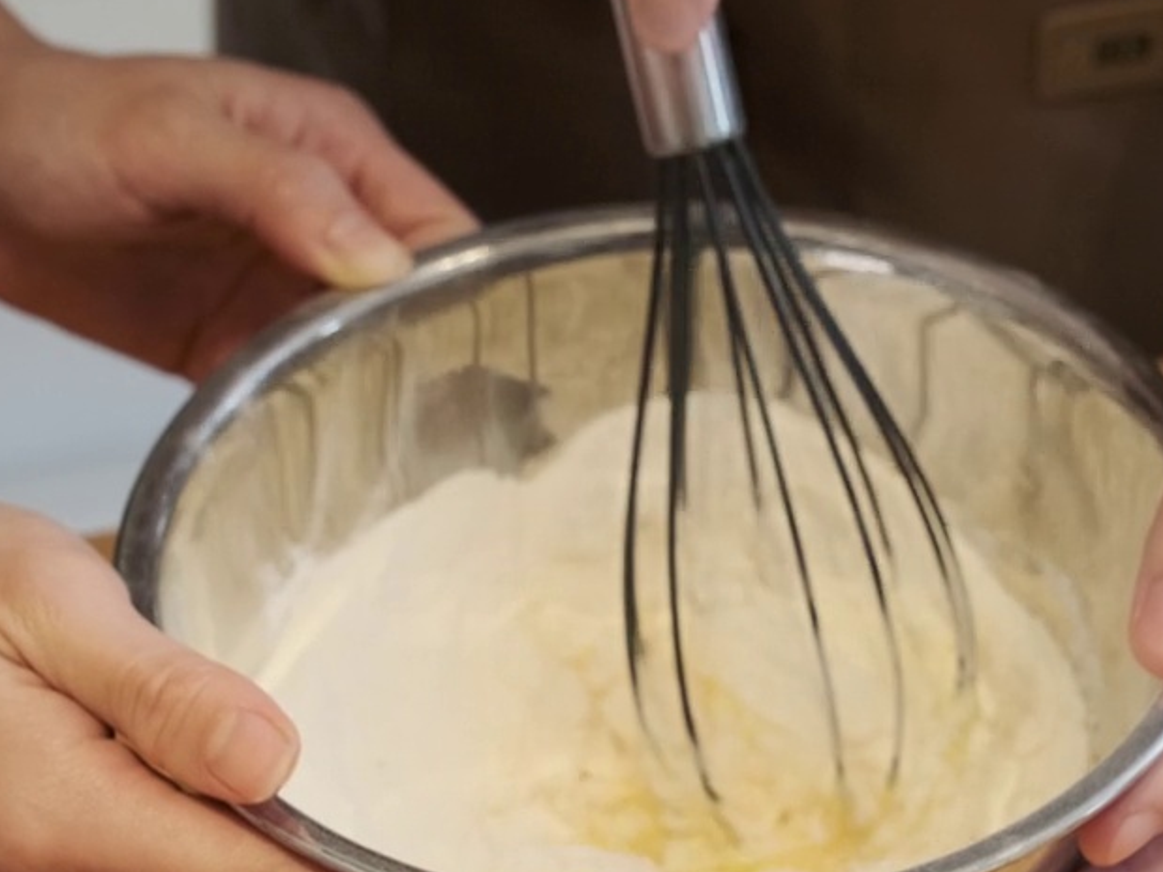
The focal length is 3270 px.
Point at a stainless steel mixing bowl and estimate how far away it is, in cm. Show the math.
Position in the image: (560, 365)
Opposite edges: (194, 393), (1147, 760)
Span in pixels = √((1147 - 194)² + (760 - 393)²) = 1021 px
Physical span ≈ 21.3 cm
Distance = focal length × physical span / span in pixels = 3270 × 21.3 / 1021 = 68.2 cm
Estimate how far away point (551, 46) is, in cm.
81.7
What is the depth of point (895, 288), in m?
0.70
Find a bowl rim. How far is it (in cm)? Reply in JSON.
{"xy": [635, 233], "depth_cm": 71.0}
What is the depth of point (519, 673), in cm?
70.2
